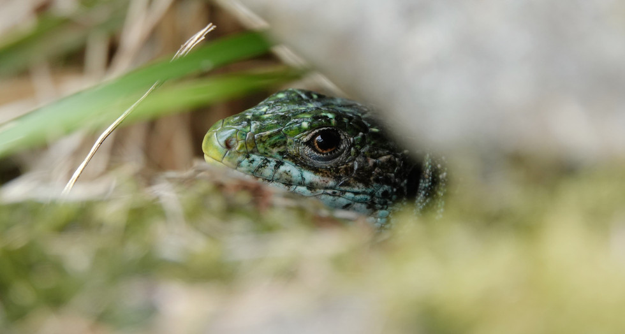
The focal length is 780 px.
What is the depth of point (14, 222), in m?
0.13
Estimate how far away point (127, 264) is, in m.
0.12
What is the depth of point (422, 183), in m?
0.10
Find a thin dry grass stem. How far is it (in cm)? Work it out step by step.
Pixel: (129, 109)
Endpoints: (62, 194), (210, 23)
Span in the image = sqrt((210 - 62)**2 + (194 - 23)**2) = 226 px
Physical span ~ 2.7 cm
Distance = focal length * physical span / span in the image = 780 * 2.7 / 226 = 9.3 cm
